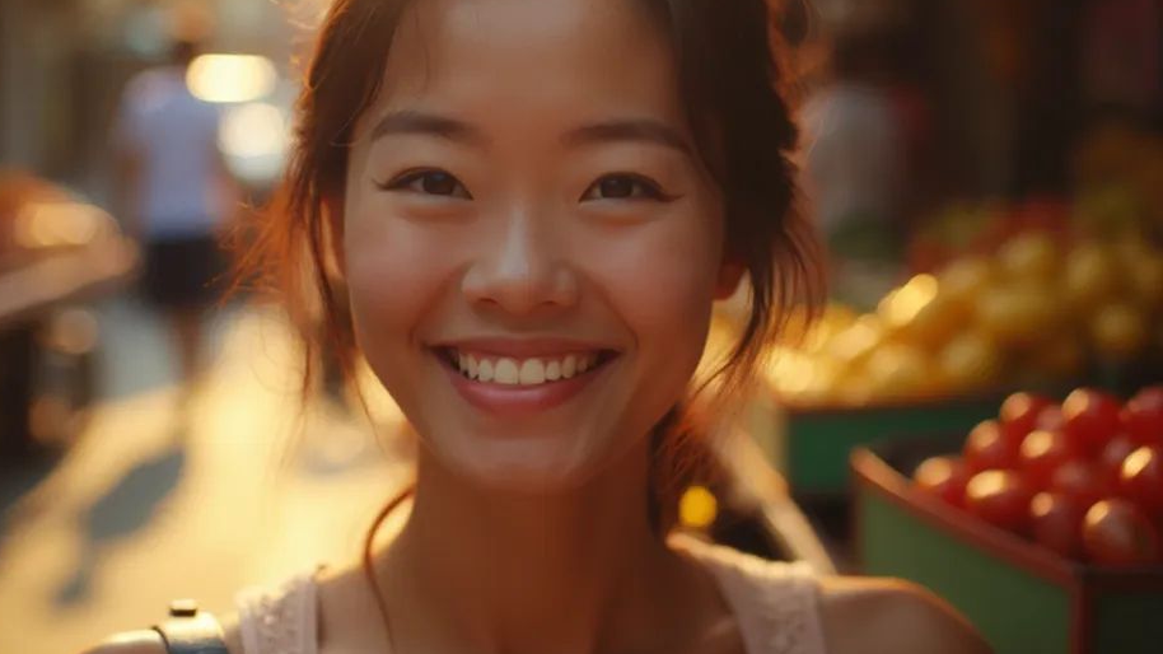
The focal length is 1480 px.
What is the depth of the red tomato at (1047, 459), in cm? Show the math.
Edges: (1068, 437), (1027, 479)
Actual span ≈ 8.8 cm
Span in the image = √((1068 - 1027)² + (479 - 437)²) = 59 px
Distance from the camera = focal length · actual span / span in the image = 1480 · 8.8 / 59 = 220.7 cm
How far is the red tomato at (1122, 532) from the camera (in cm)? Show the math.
Edges: (1081, 537), (1162, 538)
Actual span ≈ 10.8 cm
Span in the image = √((1162 - 1081)² + (538 - 537)²) = 81 px
Distance from the camera = focal length · actual span / span in the image = 1480 · 10.8 / 81 = 197.3 cm
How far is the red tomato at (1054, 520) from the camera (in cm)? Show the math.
Edges: (1058, 491), (1058, 554)
Actual span ≈ 8.6 cm
Span in the image = 554 - 491 = 63 px
Distance from the camera = focal length · actual span / span in the image = 1480 · 8.6 / 63 = 202.0 cm
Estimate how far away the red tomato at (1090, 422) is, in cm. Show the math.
Edges: (1090, 389), (1090, 455)
Actual span ≈ 9.9 cm
Span in the image = 455 - 389 = 66 px
Distance from the camera = focal length · actual span / span in the image = 1480 · 9.9 / 66 = 222.0 cm
